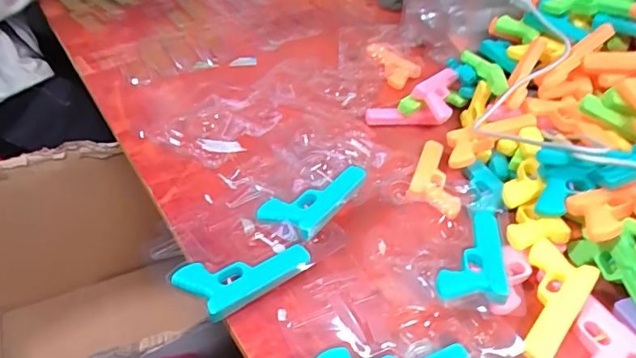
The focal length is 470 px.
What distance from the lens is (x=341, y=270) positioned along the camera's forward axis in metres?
0.457

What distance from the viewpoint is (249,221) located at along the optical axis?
1.641 feet

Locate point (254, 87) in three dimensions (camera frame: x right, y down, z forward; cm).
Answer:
(-9.0, -13.0, 67.3)

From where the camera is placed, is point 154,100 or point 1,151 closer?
point 154,100

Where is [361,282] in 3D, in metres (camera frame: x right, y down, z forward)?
(0.041, 0.097, 0.445)

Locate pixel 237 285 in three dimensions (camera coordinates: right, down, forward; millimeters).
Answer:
(-73, 96, 429)

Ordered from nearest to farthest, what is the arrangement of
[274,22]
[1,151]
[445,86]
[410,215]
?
1. [410,215]
2. [445,86]
3. [1,151]
4. [274,22]

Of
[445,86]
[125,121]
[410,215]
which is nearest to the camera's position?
[410,215]

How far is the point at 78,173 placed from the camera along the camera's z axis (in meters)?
0.790

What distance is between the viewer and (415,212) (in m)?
0.516

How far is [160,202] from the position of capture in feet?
1.727

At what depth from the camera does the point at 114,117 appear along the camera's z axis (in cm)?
62.4

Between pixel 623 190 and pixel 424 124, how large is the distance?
24.9cm

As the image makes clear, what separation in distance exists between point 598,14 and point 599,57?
0.311 ft

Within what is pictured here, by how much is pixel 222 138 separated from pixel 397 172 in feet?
0.747

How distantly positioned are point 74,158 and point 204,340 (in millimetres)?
413

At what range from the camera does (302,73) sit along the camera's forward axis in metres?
0.737

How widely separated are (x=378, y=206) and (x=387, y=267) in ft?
0.316

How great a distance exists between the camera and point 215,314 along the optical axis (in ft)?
1.344

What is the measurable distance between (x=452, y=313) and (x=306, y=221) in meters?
0.162

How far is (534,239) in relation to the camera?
1.569ft

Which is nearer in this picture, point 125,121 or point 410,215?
point 410,215

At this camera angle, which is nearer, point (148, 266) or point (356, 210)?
point (356, 210)
